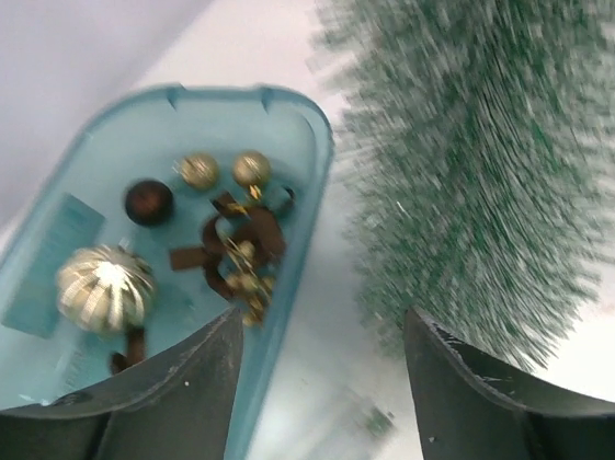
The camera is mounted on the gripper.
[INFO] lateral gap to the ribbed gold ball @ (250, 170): 7.1 cm to the left.
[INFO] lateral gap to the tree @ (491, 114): 5.6 cm to the right.
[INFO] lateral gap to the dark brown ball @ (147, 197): 17.0 cm to the left.
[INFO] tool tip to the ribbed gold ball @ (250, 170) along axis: 24.9 cm.
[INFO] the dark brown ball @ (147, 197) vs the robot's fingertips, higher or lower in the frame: Higher.
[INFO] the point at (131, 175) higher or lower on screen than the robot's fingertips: Higher.
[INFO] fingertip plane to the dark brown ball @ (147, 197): 22.8 cm.
